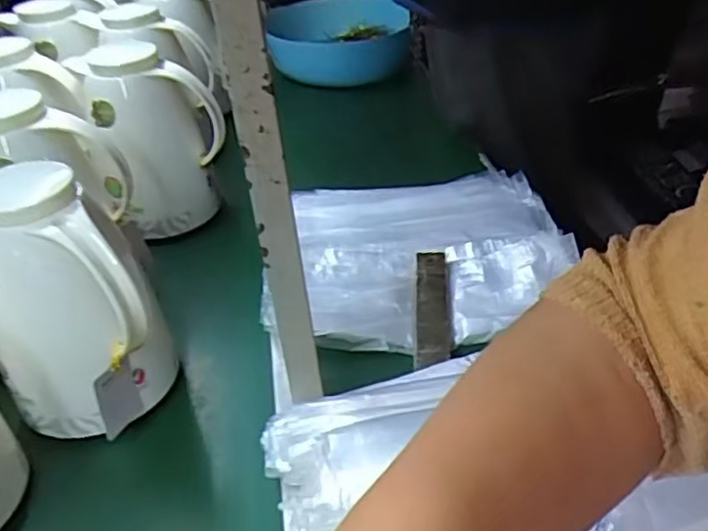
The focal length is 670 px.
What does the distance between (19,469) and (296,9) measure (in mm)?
1301

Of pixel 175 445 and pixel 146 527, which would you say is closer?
pixel 146 527

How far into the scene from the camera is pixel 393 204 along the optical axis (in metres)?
1.018

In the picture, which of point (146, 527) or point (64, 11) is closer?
point (146, 527)

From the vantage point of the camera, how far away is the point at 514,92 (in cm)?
134.3

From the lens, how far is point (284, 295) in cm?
57.3

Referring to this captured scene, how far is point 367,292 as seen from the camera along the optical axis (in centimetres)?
79.5

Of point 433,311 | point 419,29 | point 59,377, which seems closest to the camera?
point 59,377

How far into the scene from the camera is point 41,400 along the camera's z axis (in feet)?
2.188

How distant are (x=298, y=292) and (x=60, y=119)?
0.401 meters

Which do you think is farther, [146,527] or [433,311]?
[433,311]

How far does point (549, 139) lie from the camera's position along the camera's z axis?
1547 mm

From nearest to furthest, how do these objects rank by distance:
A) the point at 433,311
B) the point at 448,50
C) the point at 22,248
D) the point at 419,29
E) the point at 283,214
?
the point at 283,214 < the point at 22,248 < the point at 433,311 < the point at 448,50 < the point at 419,29

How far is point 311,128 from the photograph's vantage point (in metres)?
1.284

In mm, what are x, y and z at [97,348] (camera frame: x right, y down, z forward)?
(-239, 78, 644)

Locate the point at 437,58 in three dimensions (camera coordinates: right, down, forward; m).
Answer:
(0.135, -0.337, 1.082)

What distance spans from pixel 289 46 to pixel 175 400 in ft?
3.034

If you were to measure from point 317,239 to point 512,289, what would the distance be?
296 millimetres

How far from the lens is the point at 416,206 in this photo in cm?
100.3

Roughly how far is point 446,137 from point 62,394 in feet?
2.895

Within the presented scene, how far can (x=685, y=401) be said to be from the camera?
0.292m

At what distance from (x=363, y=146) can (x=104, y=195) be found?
0.526 metres

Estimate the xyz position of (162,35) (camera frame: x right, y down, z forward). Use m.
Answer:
(-0.297, -0.359, 1.069)
